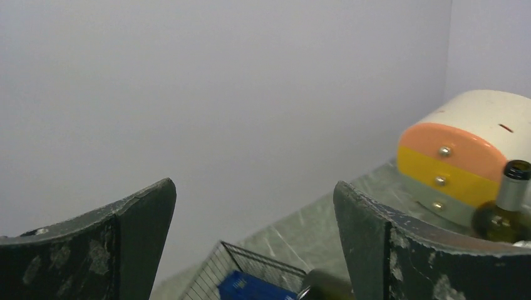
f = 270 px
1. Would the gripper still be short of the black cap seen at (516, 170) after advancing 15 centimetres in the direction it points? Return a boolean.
false
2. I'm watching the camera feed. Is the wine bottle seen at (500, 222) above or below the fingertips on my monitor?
below
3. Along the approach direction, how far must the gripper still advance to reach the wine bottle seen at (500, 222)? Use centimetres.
8.4
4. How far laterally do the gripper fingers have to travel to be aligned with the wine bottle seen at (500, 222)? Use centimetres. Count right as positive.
33.8
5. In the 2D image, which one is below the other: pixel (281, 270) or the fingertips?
pixel (281, 270)
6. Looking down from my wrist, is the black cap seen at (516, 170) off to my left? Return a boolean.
false
